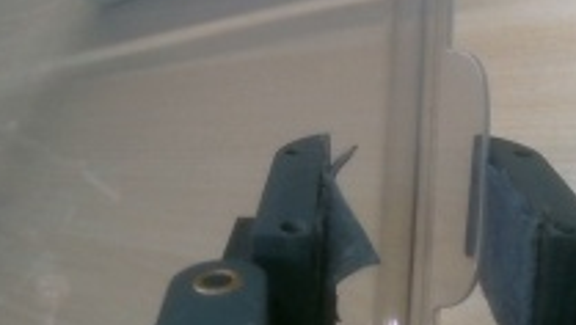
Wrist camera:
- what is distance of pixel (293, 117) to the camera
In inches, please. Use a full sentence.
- The distance from the camera to pixel (293, 117) is 7.8 inches.
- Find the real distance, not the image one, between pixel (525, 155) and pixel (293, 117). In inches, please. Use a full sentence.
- The actual distance between pixel (525, 155) and pixel (293, 117) is close to 4.4 inches.
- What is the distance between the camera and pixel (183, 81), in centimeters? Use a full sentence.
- The camera is separated from pixel (183, 81) by 25.2 centimeters.
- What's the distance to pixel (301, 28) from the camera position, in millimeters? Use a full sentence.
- The distance from the camera to pixel (301, 28) is 212 millimeters.
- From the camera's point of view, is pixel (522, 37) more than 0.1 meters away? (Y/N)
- Y
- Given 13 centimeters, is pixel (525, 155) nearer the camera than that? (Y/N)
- Y
